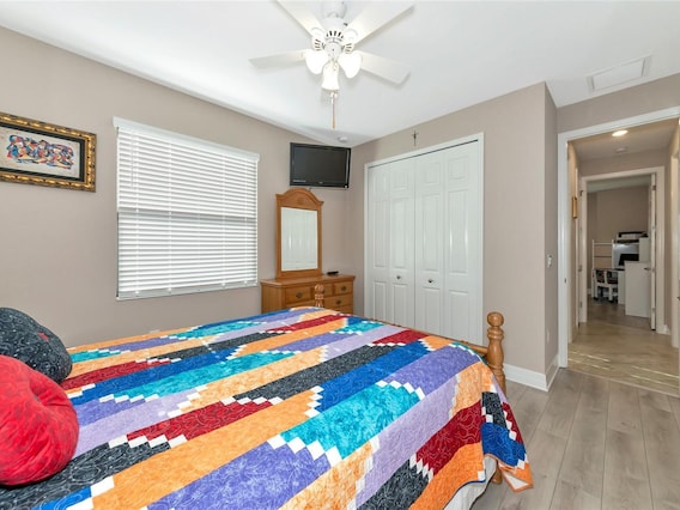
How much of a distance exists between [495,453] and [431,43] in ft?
8.04

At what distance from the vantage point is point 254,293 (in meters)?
3.42

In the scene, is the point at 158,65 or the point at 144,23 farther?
the point at 158,65

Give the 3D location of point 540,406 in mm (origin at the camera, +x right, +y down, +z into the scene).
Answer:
(1557, 1175, 2392)

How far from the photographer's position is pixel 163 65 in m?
2.46

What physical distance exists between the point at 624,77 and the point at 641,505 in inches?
118

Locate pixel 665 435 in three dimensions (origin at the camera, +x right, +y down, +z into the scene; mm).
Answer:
(2107, 1168, 1988)

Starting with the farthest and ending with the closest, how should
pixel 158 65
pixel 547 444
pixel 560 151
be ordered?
pixel 560 151
pixel 158 65
pixel 547 444

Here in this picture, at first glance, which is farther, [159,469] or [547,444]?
[547,444]

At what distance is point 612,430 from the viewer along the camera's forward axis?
2.06 m

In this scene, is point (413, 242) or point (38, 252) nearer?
point (38, 252)

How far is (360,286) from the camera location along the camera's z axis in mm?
4250

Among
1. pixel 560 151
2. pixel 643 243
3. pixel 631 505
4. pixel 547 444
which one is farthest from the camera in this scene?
pixel 643 243

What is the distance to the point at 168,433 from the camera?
0.86 metres

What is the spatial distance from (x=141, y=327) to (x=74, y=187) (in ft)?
3.91

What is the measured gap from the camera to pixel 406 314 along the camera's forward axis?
372 centimetres

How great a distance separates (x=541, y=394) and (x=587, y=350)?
1.58 m

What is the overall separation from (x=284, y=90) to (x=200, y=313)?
222cm

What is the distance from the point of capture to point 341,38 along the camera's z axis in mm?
1720

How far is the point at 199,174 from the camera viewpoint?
9.80 feet

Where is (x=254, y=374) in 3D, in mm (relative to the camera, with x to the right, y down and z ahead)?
(-340, 476, 1246)

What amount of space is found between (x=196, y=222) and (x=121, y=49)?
1389mm

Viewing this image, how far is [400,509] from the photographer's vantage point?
96 cm
